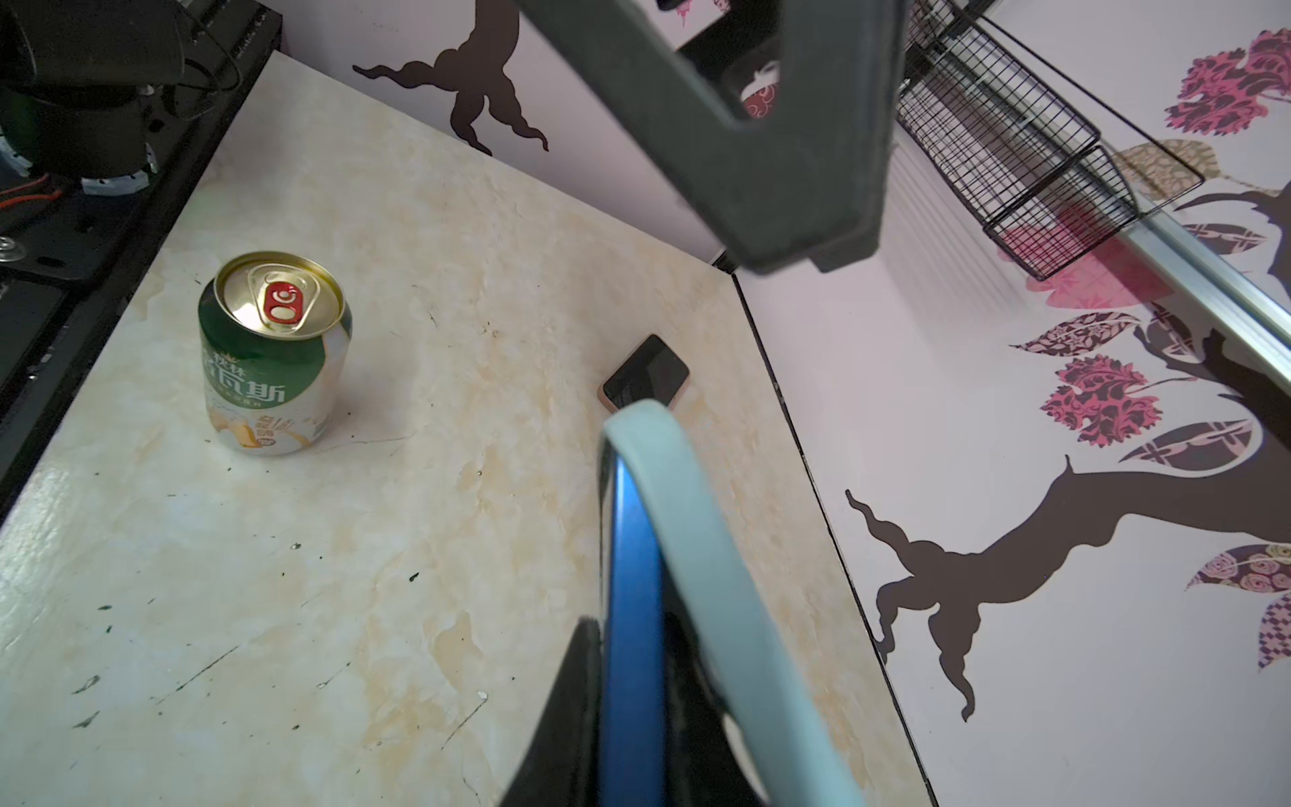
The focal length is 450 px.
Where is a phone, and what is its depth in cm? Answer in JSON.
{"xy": [652, 374], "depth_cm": 55.3}
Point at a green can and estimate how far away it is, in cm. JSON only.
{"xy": [271, 306], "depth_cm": 22.7}
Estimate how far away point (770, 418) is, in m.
0.68
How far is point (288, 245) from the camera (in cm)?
37.7
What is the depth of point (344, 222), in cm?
42.0
